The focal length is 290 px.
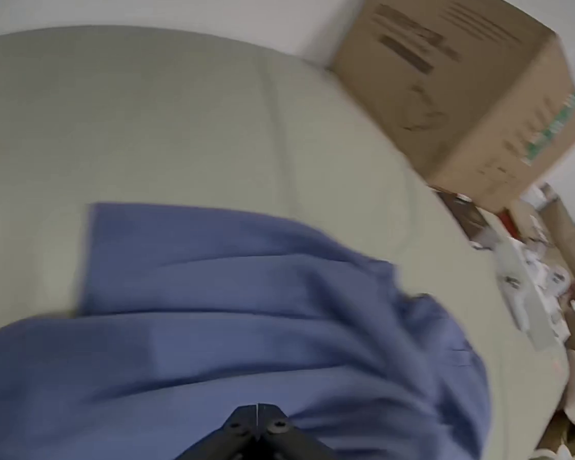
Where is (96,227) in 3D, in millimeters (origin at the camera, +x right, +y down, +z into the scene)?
(-165, -9, 219)

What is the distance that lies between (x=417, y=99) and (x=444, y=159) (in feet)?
0.58

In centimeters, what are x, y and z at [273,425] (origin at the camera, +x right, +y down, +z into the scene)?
(-0.3, 6.2, 7.8)

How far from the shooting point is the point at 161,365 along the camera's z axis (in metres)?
0.16

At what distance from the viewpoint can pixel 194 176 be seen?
0.31 metres

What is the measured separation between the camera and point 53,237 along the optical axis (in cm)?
19.5

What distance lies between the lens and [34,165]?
22.8 cm

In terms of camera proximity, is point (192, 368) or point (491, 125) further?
point (491, 125)

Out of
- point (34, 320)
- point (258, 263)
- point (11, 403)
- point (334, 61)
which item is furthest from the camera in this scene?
point (334, 61)

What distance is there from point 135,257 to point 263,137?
0.28 m

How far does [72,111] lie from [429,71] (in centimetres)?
73.9

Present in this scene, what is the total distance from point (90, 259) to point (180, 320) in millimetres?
93

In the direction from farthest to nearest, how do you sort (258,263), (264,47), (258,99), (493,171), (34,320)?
(264,47)
(493,171)
(258,99)
(258,263)
(34,320)

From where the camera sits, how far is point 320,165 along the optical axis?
44.1cm

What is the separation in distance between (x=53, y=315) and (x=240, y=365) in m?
0.15

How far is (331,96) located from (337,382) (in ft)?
2.27

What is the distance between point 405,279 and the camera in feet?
1.19

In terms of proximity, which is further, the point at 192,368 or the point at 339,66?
the point at 339,66

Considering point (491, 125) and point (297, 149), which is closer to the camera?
point (297, 149)

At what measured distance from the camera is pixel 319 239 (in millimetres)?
311

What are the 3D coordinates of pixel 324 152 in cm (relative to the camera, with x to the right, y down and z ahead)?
(6.1, -12.8, 47.3)

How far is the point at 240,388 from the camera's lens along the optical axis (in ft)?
0.57

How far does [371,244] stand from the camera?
1.224 feet
